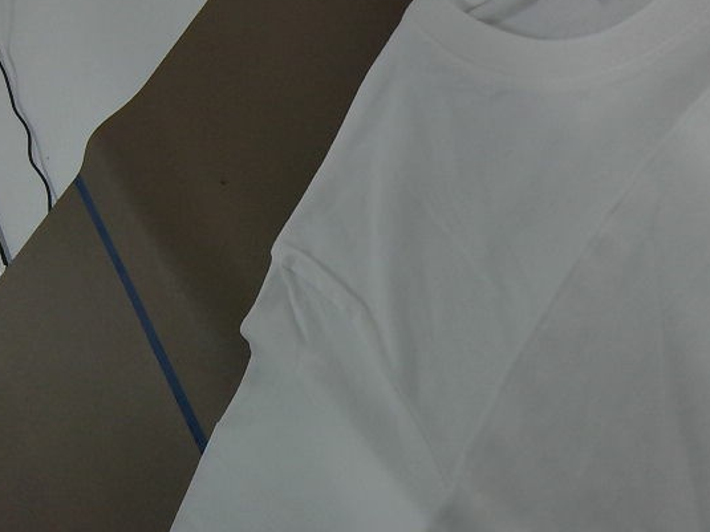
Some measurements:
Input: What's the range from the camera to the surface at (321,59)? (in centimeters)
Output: 38.7 centimeters
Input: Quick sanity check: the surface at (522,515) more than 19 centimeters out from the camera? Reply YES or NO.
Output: YES
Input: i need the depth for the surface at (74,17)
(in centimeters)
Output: 70.1 centimeters
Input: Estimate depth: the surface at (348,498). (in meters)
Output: 0.363 meters
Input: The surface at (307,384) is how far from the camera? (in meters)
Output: 0.381 meters
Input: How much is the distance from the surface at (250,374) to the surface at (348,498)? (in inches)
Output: 4.0 inches
